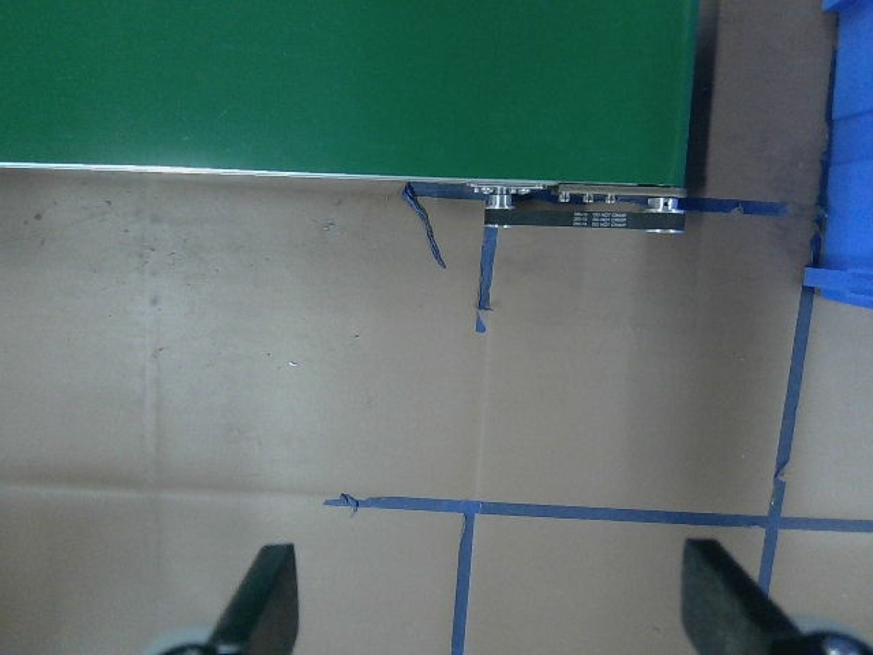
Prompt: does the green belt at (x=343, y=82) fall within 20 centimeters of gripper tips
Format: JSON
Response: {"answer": false}

